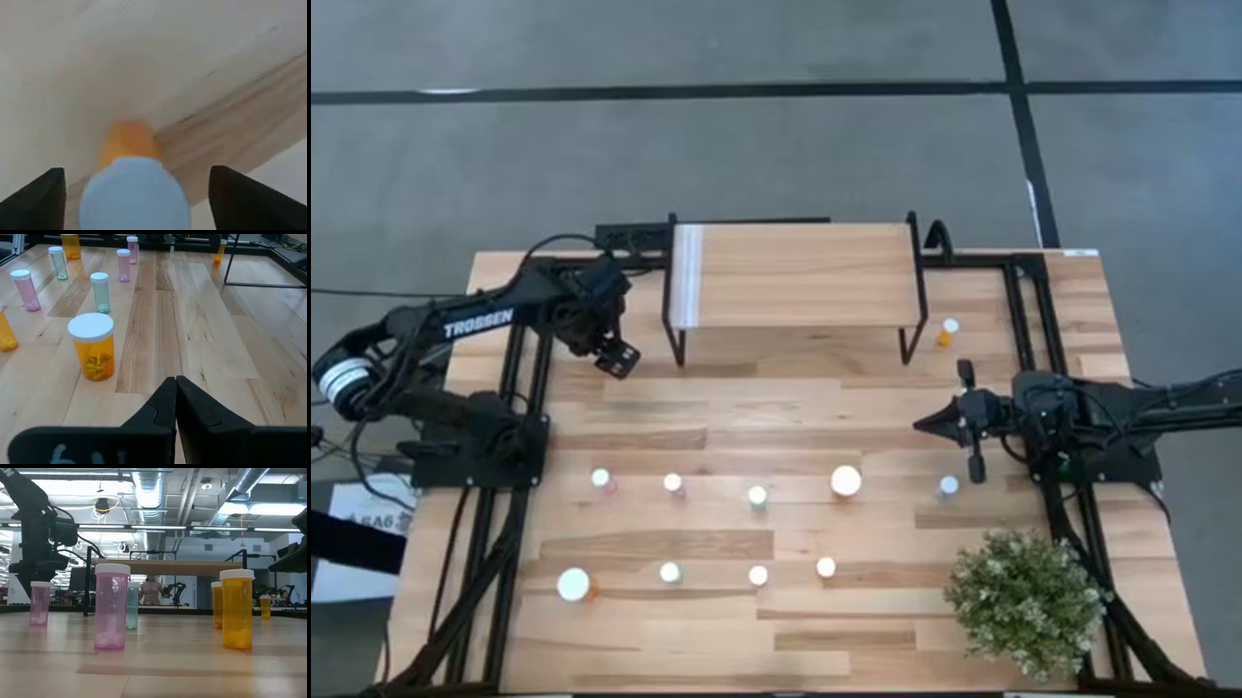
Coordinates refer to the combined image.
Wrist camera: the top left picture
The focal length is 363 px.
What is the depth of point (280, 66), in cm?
13.6
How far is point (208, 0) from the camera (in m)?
0.13
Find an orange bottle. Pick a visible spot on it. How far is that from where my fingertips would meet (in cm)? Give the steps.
Where the fingertips would meet: pixel (137, 183), depth ≈ 11.0 cm
Orange bottle: pixel (132, 200), depth ≈ 8.4 cm
Forward = object depth − fingertip depth = 8.4 − 11.0 = -2.6 cm
Right of the fingertips ≈ -0.4 cm
Down from the fingertips ≈ -0.1 cm
Straight-line distance = √(forward² + right² + down²) = √((-2.6)² + (-0.4)² + (-0.1)²) = 2.6 cm
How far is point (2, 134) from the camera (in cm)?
14.6
